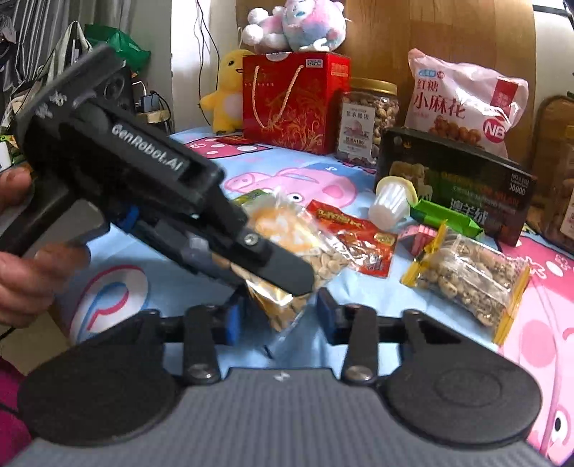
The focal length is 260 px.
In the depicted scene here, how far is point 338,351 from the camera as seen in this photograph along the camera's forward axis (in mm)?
139

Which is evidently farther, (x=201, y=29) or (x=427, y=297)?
(x=201, y=29)

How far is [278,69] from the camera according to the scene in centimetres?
45.1

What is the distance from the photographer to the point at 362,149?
0.43 metres

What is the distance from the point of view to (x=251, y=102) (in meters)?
0.51

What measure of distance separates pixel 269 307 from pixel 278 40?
51.8 centimetres

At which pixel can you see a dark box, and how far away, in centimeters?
[459,183], 24.2 centimeters

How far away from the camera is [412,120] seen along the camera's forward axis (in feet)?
1.30

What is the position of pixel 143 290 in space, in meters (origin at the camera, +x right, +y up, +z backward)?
(-0.100, -0.044, -0.175)

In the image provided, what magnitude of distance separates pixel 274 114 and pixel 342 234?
362 millimetres

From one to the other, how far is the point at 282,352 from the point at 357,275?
0.09 m

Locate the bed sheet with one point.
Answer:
(359, 298)

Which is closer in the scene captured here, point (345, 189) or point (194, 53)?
point (345, 189)

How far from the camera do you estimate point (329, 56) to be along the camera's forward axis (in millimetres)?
390

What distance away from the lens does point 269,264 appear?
129 millimetres

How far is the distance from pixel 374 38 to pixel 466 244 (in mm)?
480

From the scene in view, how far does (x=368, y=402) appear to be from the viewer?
0.151 feet

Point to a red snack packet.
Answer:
(355,237)

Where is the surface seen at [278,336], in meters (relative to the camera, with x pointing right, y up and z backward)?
(-0.001, -0.062, -0.147)

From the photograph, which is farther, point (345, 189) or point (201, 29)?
point (201, 29)

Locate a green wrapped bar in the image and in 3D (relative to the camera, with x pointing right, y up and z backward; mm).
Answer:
(445, 217), at (139, 10, -194)

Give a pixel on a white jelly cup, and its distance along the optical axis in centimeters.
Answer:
[391, 205], 23.1 centimeters
